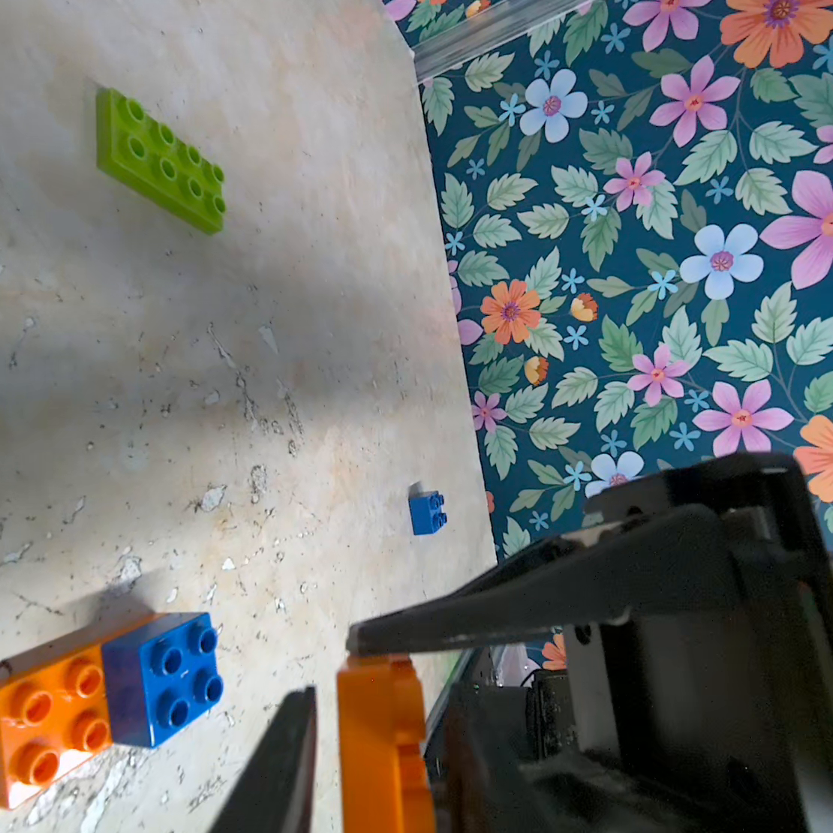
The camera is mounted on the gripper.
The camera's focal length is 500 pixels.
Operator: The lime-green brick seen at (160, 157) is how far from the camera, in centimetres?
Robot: 22.9 centimetres
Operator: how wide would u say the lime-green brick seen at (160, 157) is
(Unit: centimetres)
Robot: 3.1 centimetres
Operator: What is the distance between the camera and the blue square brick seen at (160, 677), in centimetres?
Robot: 16.6 centimetres
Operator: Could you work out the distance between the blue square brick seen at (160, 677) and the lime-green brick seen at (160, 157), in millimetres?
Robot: 204 millimetres
